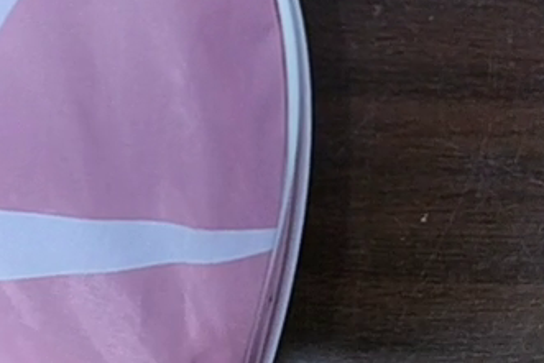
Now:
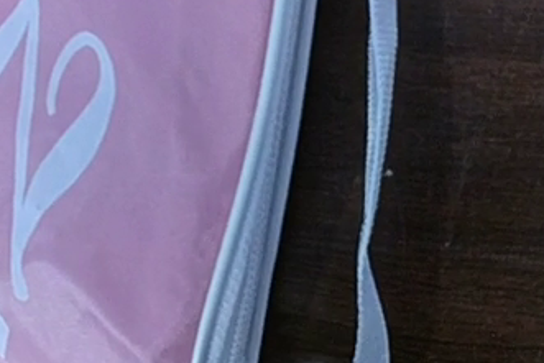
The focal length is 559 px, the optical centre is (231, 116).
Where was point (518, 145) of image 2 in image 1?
[422, 352]
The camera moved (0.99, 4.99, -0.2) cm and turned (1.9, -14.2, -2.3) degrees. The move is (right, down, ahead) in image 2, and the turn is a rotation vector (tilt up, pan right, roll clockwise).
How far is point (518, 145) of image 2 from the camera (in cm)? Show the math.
Same point in image 1: (422, 352)
Lens distortion: too large to triangulate
Depth ≈ 9.4 cm
